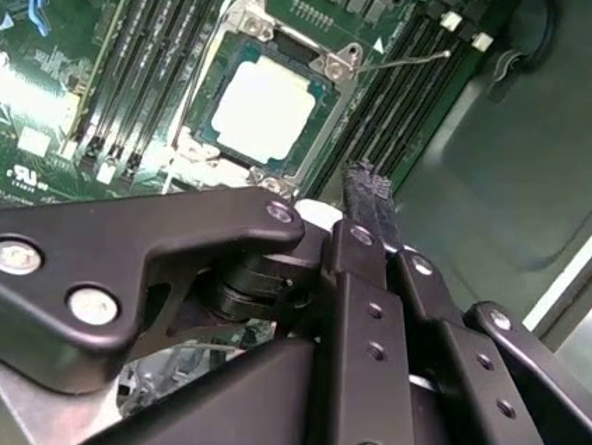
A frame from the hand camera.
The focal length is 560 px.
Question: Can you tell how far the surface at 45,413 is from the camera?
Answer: 0.070 m

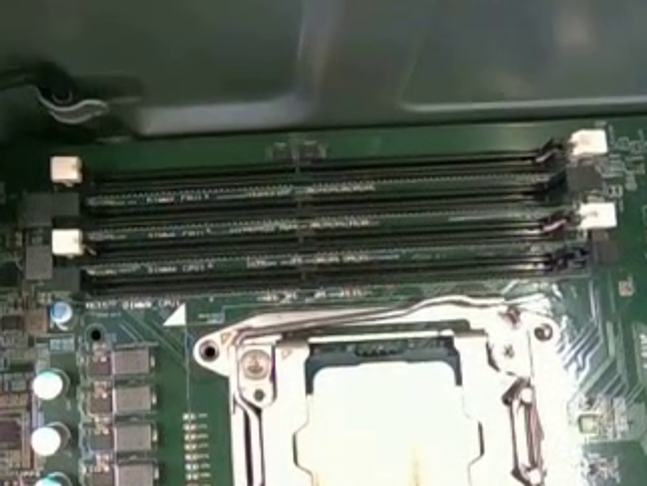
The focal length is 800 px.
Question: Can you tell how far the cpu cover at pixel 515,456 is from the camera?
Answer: 0.218 m

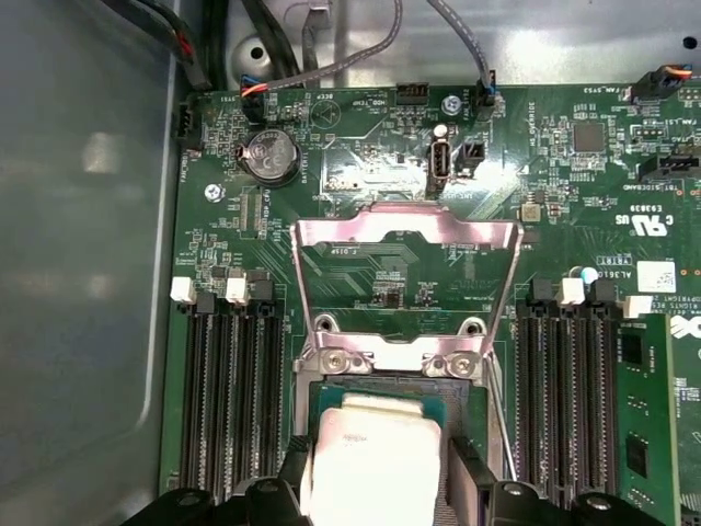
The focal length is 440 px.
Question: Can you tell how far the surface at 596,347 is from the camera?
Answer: 0.152 m

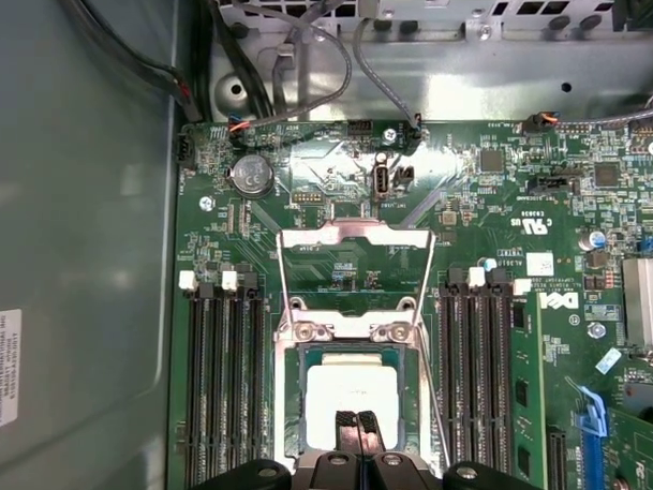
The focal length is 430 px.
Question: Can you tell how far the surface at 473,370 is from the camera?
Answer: 0.203 m

